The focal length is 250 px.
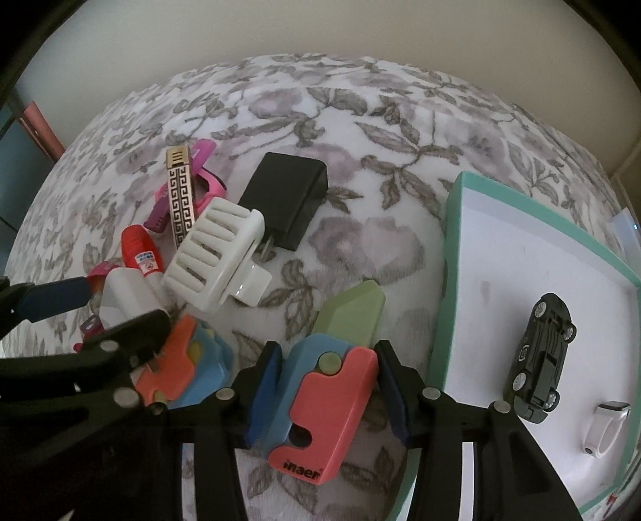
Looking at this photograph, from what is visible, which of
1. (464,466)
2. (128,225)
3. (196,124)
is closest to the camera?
(464,466)

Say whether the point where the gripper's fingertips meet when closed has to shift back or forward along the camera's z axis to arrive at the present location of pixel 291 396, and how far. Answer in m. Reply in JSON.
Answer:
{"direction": "back", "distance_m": 0.032}

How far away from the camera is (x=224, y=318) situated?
13.1cm

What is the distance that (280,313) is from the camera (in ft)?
0.429

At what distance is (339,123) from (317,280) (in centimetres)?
14.6

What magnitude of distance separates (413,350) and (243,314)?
0.309 ft

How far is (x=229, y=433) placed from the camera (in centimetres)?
6.1

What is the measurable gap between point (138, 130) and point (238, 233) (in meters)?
0.335

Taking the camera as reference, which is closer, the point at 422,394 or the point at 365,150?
the point at 422,394

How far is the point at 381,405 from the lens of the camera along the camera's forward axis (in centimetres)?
11.1

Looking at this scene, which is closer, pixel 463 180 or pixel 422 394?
pixel 422 394

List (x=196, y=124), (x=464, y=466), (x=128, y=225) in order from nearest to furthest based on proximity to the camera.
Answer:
(x=464, y=466) < (x=128, y=225) < (x=196, y=124)

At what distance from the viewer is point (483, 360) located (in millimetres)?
112

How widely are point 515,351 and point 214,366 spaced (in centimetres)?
16.7

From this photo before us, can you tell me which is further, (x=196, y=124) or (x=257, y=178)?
(x=196, y=124)

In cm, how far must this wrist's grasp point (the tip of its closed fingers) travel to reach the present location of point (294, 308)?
2.8

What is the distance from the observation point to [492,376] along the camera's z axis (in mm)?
108

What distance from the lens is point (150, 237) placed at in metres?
0.145

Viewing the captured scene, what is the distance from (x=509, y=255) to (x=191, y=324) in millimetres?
197

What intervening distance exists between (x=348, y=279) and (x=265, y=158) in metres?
0.089

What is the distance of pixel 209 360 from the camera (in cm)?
10.5

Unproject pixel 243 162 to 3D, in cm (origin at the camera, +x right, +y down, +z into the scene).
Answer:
(-6.5, -9.6, 17.3)

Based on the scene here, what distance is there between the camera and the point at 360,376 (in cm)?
9.8

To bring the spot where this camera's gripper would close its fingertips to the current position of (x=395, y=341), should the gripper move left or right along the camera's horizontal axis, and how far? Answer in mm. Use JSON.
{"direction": "right", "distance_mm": 36}

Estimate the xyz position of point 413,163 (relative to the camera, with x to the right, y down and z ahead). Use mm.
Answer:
(67, -90, 163)

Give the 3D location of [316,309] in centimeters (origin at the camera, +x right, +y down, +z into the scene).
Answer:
(-0.4, 1.5, 13.0)

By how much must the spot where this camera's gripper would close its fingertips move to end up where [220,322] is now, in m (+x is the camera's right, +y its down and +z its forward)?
(-0.060, -0.014, 0.001)
